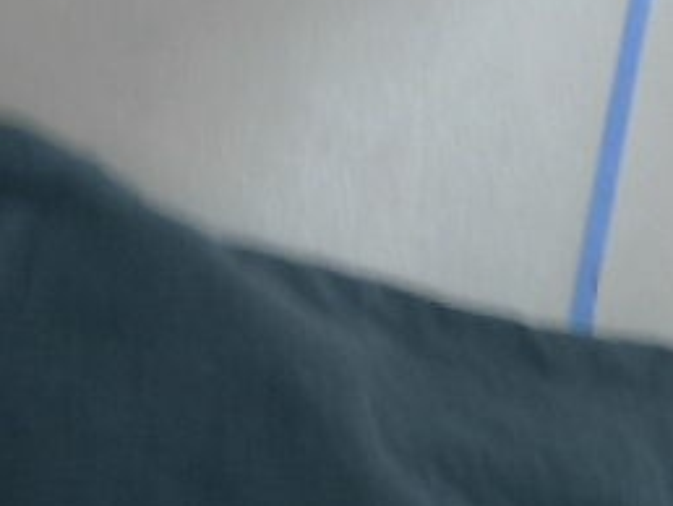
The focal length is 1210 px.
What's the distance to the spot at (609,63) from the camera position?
18.6 in.
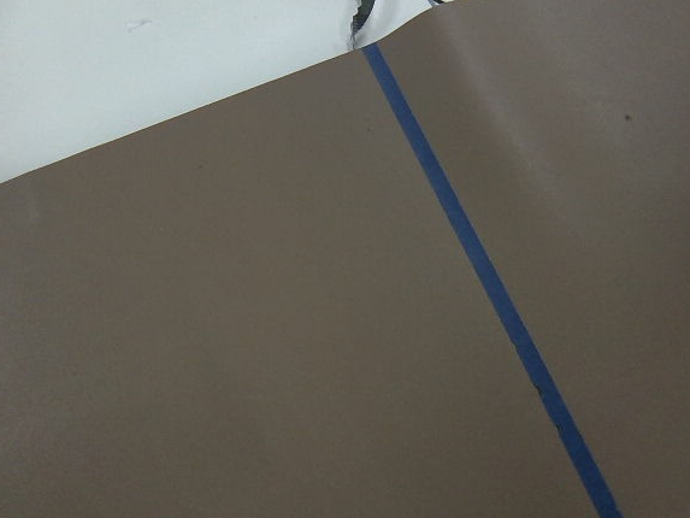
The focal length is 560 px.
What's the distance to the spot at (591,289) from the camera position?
11.9 in.
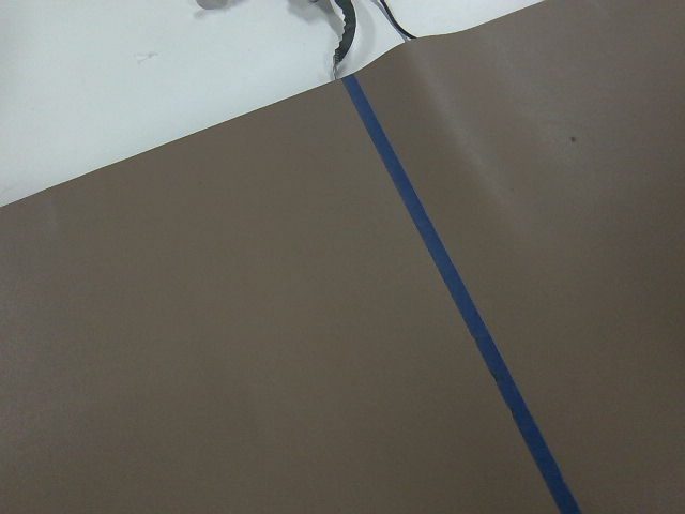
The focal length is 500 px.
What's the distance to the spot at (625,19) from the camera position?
14.8 in.
